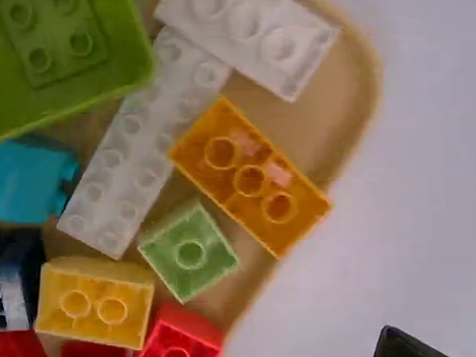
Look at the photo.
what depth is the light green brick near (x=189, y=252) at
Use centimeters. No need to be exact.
16 cm
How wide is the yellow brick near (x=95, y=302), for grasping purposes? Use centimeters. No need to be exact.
5 cm
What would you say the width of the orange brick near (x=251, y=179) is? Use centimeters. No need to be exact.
3 cm
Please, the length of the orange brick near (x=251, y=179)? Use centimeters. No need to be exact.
6 cm
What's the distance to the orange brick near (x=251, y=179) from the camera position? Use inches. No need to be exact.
6 in
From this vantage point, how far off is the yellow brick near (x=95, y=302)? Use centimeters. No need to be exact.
17 cm
